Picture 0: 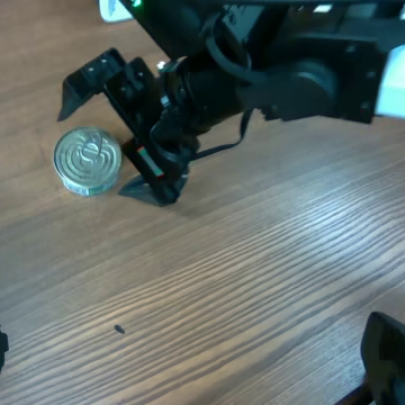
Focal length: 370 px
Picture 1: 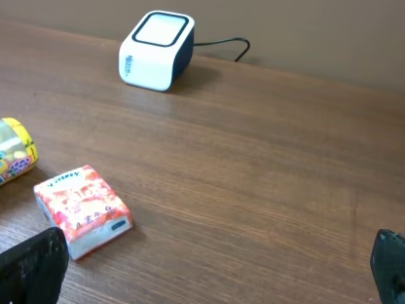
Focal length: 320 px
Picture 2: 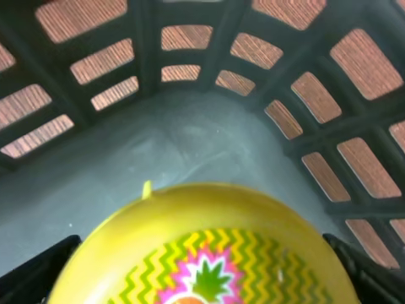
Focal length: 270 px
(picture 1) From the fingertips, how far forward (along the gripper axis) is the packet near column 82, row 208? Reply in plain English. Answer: The remaining forward travel before the fingers are even with the packet near column 82, row 208 is 12.8 cm.
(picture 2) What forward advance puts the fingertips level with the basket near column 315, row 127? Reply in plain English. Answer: Depth-wise, along the approach, the basket near column 315, row 127 lies in front of the fingers by 3.4 cm.
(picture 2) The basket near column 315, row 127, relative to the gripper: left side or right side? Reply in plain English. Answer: Relative to the end effector, the basket near column 315, row 127 falls on the right.
